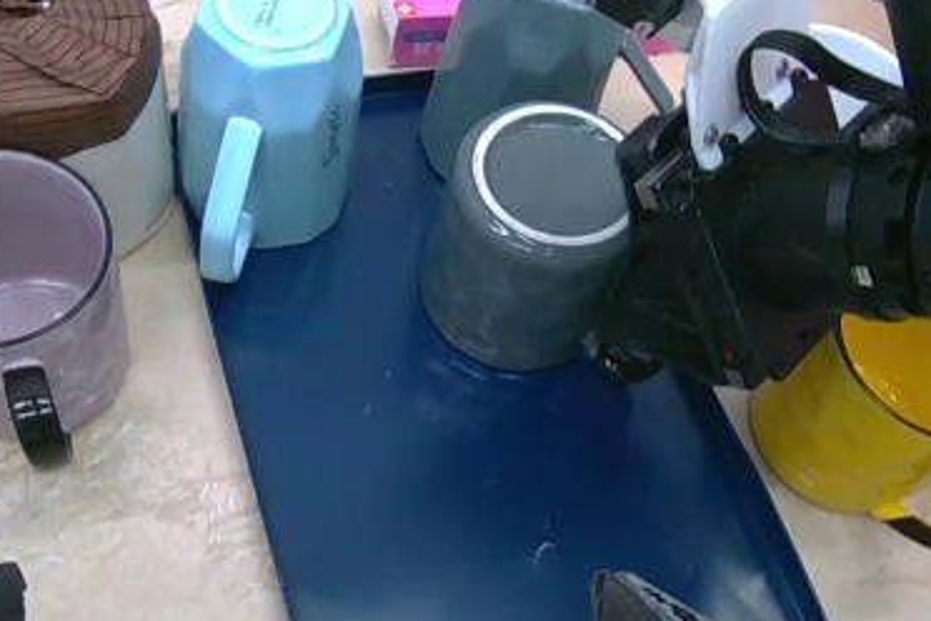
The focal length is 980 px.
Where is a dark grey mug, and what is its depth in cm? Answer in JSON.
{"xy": [529, 236], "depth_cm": 37.8}
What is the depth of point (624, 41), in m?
0.433
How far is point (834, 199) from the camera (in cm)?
28.3
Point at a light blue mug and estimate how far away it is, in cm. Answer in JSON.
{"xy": [274, 61], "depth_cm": 37.5}
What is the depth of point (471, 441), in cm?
43.5
